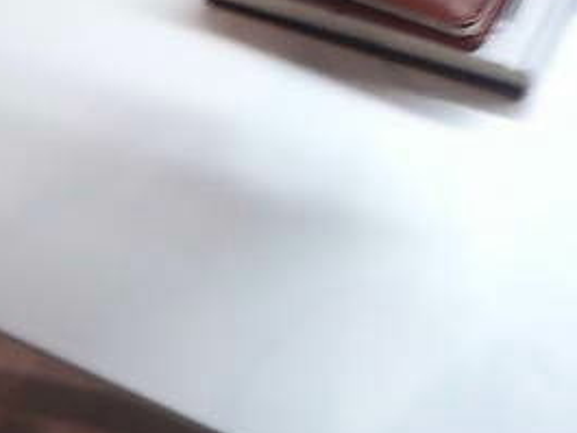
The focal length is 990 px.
The point at 562,394 or the point at 255,144: which one is nearer the camera? Answer: point at 562,394
how far apart the point at 288,244 and the point at 221,203
(in centimeters) Answer: 4.0
Between the point at 255,144 and the point at 305,310, what's the distance? (in centimeters) Answer: 8.8
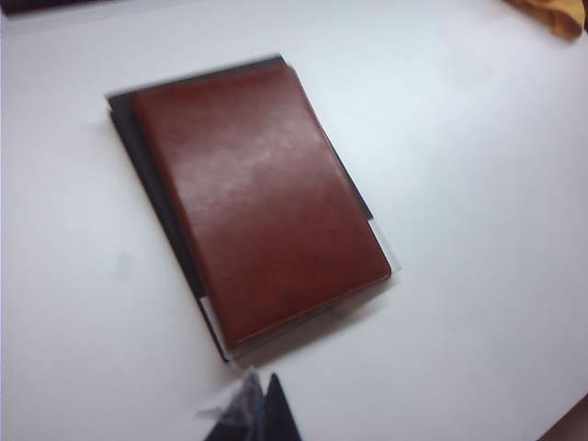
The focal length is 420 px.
The point at 345,415 or the point at 417,22: which one is nearer the camera? Answer: point at 345,415
how far apart the black book at 151,184 and the red book at 261,201
(in centimeters) Answer: 9.1
Between the point at 416,42 and the point at 345,415, what's the distance? (in centimeters) Answer: 43.0
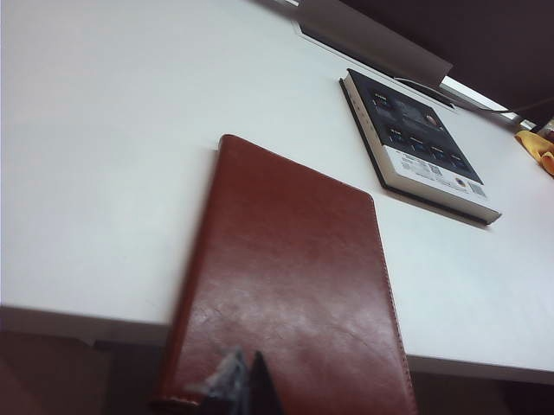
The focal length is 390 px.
The red book at 286,285 or the black book at 415,143: which one is nearer the camera? Answer: red book
how far apart the red book at 286,285 and the black book at 415,143
(in centimeters) Answer: 34.5
Between the point at 388,60 and the point at 338,303, what's the distance? (in centimeters) Answer: 70.7
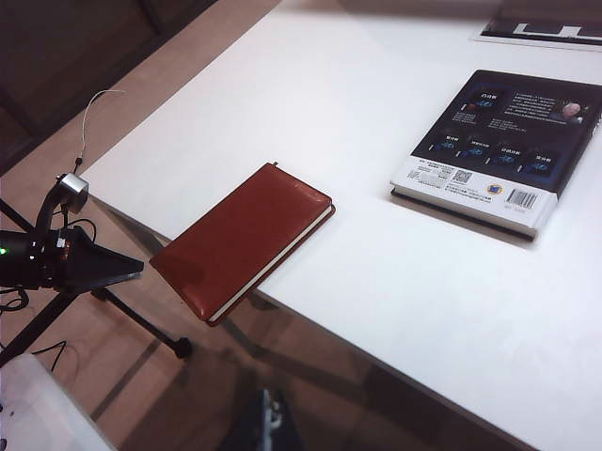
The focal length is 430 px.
The tripod at 147,324 or the red book at 246,241: which one is nearer the camera? Answer: red book
how far apart the tripod at 147,324 and the red book at 246,241
(in centimeters) Answer: 99.3
Between the point at 46,82 and the black book at 503,141, what's the distance? (in centimeters) Answer: 285.2
